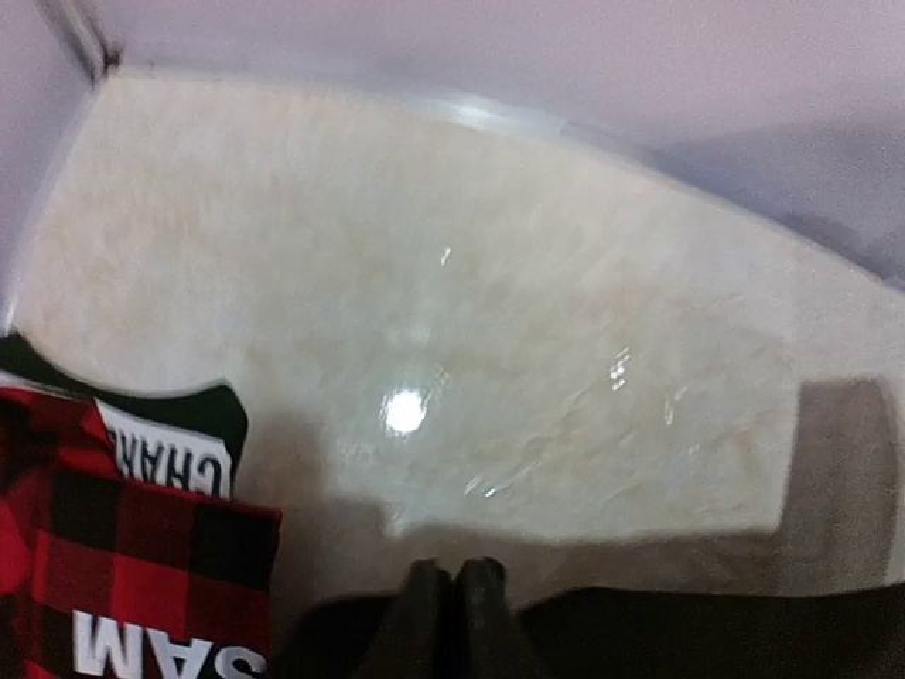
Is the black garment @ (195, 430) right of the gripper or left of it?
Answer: The black garment @ (195, 430)? left.
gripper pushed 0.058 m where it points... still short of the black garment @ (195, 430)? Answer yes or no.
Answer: yes
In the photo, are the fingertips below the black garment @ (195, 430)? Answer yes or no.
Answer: Yes.
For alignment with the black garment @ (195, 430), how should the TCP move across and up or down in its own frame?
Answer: The gripper should go 0.140 m to the left and 0.061 m down.
